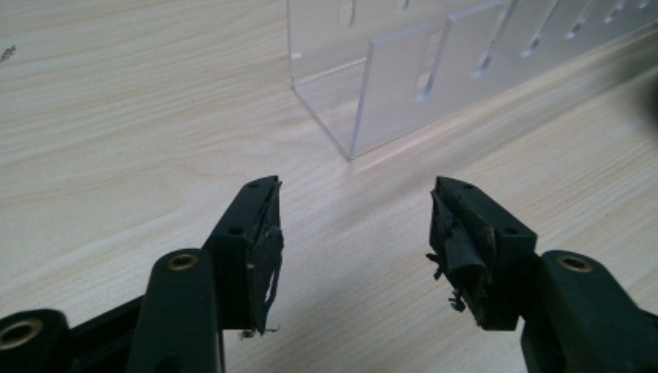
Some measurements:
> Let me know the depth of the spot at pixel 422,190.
Approximately 16.8cm.
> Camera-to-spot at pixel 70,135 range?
It's about 17.3cm away.
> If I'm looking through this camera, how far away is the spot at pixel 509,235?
6.9cm, roughly.
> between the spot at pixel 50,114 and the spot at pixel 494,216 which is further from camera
The spot at pixel 50,114.
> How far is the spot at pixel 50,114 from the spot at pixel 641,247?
It's about 30.7cm.
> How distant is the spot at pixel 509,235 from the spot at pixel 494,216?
approx 0.8cm
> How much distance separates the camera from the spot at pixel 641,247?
The camera is 15.8cm from the spot at pixel 641,247.
